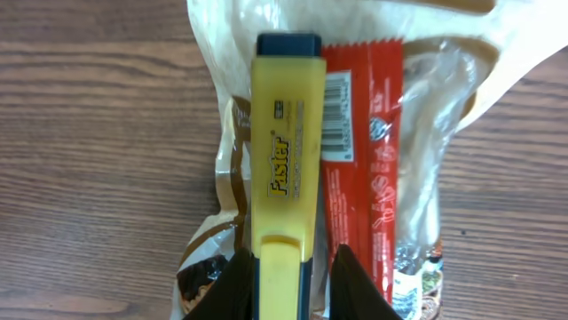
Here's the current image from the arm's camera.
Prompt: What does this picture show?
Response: A yellow and black pen-like item lies on crumpled clear and red plastic packaging on a brown wood-grain surface, with dark gripper tips at the bottom edge.

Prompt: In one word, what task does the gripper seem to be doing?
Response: Grasping

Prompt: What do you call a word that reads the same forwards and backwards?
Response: It is called a palindrome.

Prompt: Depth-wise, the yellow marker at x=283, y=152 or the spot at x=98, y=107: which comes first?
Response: The yellow marker at x=283, y=152

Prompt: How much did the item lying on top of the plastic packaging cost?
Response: The photo can't tell us what it cost.

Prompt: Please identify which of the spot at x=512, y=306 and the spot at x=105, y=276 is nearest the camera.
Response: The spot at x=512, y=306

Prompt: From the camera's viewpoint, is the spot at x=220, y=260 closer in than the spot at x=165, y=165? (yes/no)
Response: Yes

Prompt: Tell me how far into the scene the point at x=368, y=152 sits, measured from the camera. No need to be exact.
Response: 103 mm

